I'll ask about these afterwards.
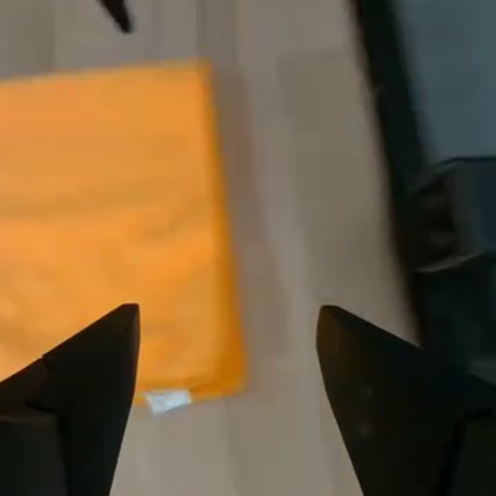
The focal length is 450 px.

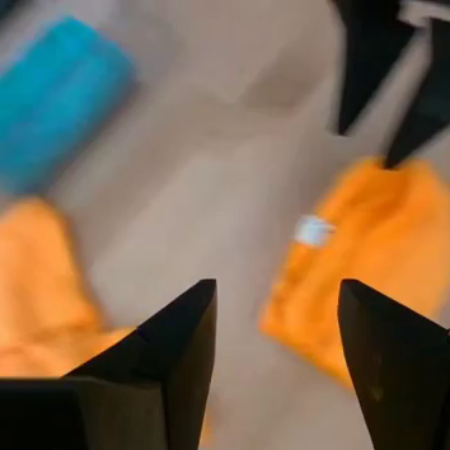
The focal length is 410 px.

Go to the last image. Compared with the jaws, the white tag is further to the right in the image.
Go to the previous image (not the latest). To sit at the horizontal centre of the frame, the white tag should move right.
